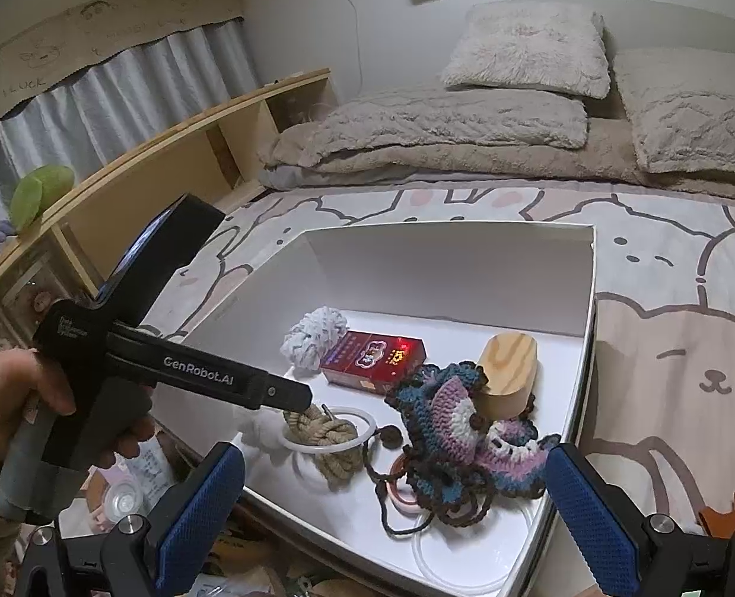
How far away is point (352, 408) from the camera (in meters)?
0.319

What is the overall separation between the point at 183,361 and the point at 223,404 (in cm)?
20.7

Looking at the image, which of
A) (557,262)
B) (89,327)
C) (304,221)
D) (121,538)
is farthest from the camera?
(304,221)

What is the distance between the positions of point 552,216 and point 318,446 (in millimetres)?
452

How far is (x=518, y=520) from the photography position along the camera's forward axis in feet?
0.626

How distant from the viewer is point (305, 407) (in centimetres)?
21.8

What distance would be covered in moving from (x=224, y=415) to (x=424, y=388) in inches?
8.45

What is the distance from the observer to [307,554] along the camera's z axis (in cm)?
17.9

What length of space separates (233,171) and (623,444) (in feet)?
4.359

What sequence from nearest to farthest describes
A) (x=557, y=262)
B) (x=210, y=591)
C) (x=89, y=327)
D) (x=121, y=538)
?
(x=121, y=538) < (x=89, y=327) < (x=210, y=591) < (x=557, y=262)

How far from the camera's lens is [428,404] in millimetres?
227

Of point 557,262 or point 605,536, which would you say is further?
point 557,262

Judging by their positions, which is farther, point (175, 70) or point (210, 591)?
point (175, 70)

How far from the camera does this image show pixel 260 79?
1301mm

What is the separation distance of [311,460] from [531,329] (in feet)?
0.773

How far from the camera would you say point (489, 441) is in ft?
0.707

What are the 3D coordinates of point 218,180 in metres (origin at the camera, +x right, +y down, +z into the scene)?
(-0.525, -0.422, 1.168)

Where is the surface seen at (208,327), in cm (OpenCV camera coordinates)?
(-15.1, 2.4, 32.4)

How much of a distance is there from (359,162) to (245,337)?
581mm

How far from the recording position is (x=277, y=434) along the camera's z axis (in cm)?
29.7

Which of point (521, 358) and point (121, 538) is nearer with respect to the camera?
point (121, 538)

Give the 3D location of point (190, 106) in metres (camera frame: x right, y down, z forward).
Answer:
(-0.633, -0.694, 1.063)

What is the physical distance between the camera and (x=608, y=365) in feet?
0.873
